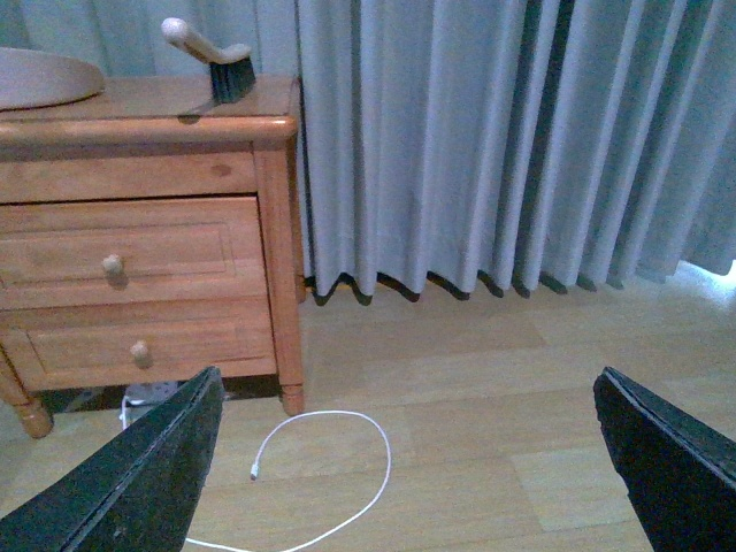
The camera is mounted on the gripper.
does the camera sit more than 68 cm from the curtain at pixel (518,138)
yes
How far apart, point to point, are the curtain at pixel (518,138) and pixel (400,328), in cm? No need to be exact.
roughly 48 cm
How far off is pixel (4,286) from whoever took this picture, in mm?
roughly 586 mm
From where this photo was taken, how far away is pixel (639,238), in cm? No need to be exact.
roughly 106 cm
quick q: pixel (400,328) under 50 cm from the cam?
no
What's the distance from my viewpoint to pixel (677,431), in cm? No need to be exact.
roughly 8 cm
